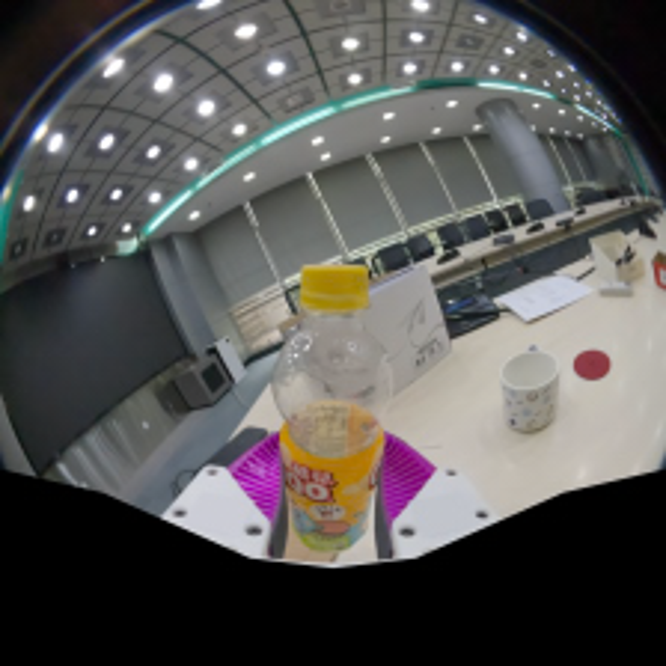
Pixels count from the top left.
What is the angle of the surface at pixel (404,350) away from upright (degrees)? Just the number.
3

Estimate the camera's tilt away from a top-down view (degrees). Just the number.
77

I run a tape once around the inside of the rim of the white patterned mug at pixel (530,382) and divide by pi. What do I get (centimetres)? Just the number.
8.9

